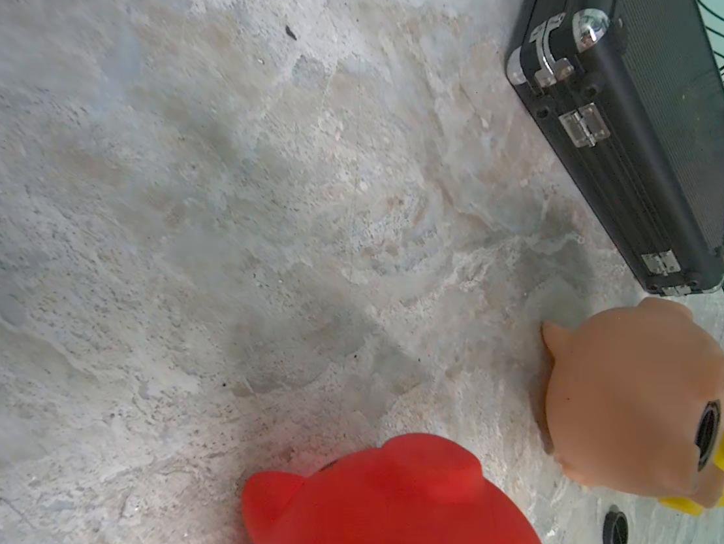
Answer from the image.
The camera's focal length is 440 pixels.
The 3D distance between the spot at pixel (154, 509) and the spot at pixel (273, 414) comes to 56mm.
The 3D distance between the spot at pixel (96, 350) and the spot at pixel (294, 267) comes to 86mm.
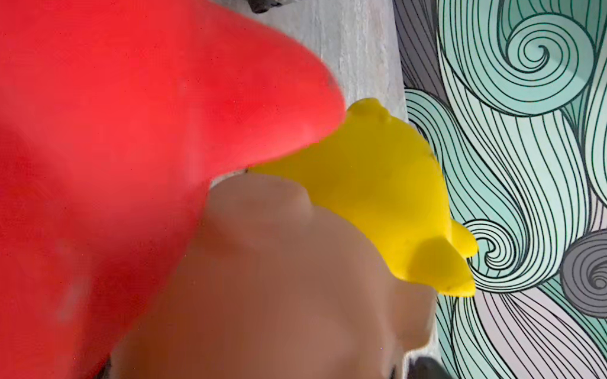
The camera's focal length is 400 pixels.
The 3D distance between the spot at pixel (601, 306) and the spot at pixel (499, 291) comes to 134mm.
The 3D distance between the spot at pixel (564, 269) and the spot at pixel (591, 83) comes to 273mm.
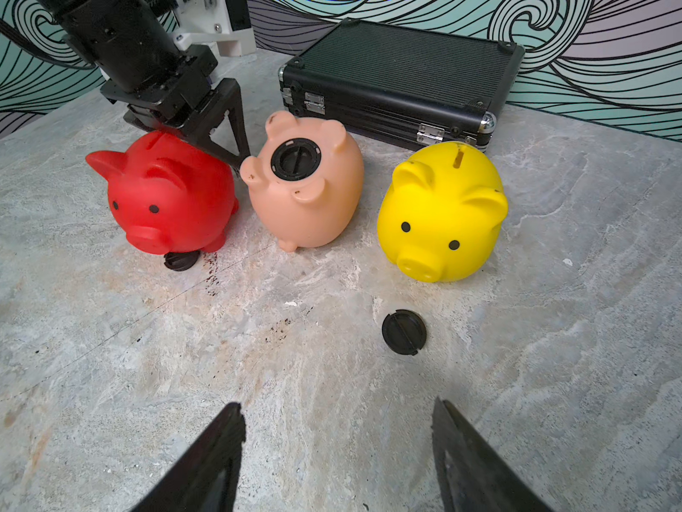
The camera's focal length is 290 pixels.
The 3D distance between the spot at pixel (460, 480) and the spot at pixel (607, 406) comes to 234mm.
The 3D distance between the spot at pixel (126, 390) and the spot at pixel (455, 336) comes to 279mm.
